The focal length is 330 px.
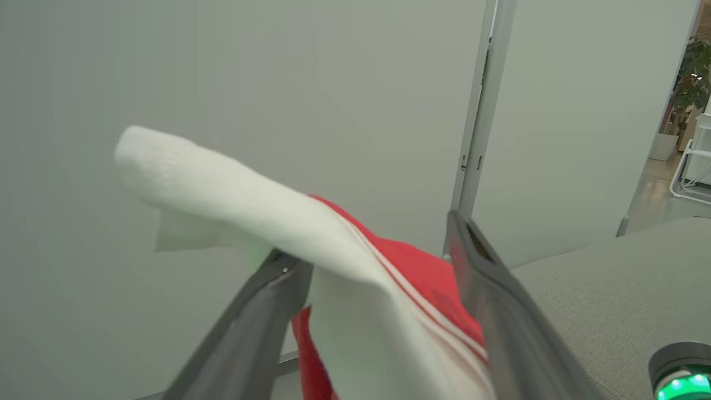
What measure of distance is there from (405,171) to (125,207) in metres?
0.489

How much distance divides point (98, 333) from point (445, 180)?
2.316 ft

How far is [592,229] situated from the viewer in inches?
45.72

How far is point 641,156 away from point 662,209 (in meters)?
2.013

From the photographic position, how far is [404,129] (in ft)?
2.106

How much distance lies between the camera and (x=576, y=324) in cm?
42.6

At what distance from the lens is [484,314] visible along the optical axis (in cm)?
7.5

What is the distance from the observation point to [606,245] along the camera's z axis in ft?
2.180

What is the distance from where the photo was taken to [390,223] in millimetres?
708

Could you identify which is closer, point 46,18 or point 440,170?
point 46,18

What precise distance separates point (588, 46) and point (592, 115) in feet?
0.690

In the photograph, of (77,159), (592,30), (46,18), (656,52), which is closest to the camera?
(46,18)

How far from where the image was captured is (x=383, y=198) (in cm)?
67.6

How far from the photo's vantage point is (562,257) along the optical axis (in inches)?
24.26

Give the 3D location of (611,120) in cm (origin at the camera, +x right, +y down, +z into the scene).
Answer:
(82.3, -25.7, 97.0)

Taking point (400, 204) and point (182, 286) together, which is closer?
point (182, 286)

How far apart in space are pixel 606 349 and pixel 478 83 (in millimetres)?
548

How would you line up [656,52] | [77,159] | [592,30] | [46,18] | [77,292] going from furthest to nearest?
[656,52] → [592,30] → [77,292] → [77,159] → [46,18]

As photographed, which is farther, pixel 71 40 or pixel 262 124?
pixel 262 124

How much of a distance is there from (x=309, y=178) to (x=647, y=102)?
4.045ft

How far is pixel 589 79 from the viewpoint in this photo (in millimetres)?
854

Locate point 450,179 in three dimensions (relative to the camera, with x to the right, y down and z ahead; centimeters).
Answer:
(22.7, -4.9, 75.0)

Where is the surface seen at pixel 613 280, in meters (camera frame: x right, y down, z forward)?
(0.443, 0.138, 0.515)
